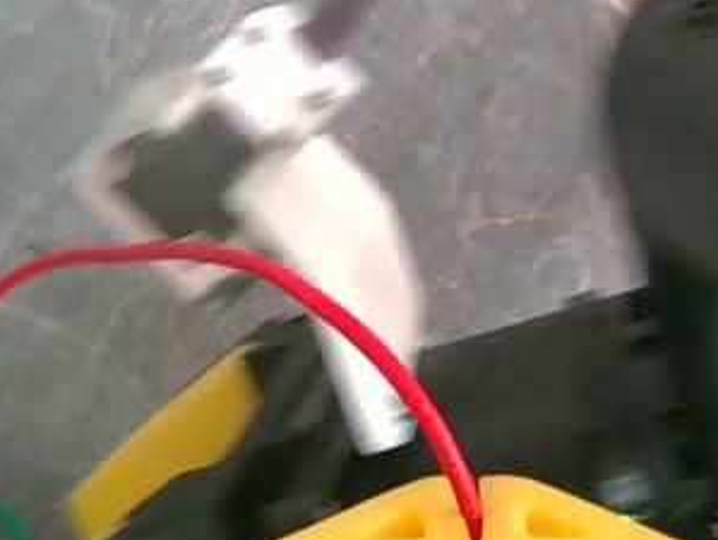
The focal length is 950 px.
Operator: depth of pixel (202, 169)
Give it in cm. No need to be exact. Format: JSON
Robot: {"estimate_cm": 16}
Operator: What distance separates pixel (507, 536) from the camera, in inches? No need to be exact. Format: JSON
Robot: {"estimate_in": 3}
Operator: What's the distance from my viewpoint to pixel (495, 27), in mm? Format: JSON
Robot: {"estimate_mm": 461}
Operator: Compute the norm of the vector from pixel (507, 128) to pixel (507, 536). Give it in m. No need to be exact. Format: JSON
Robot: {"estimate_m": 0.37}
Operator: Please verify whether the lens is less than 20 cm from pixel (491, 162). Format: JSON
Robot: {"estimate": false}
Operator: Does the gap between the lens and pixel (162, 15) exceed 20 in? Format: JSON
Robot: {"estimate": false}
